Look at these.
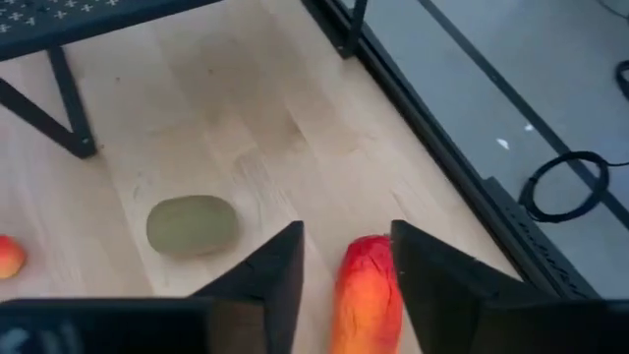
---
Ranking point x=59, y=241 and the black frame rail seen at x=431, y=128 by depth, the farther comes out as the black frame rail seen at x=431, y=128.
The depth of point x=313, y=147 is 13in.
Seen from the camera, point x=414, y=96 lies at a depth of 14in.
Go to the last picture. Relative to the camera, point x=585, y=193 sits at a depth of 51in.
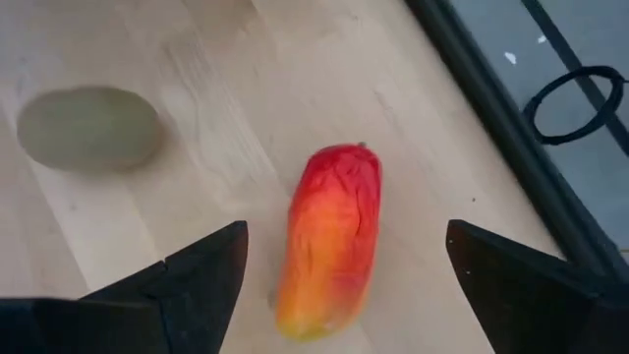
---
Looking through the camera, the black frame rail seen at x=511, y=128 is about 9in away.
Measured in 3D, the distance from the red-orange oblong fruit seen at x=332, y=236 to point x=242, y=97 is 5in.
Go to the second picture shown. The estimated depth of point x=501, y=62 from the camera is 10in.
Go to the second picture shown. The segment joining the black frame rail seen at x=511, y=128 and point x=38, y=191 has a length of 13in.
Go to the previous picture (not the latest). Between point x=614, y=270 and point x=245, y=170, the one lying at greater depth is point x=614, y=270.
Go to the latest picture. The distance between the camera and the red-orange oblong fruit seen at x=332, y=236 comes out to 7in.
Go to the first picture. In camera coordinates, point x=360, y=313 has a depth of 9in.
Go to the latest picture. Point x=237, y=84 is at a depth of 9in.
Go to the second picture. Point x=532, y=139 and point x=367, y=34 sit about 6in from each other.
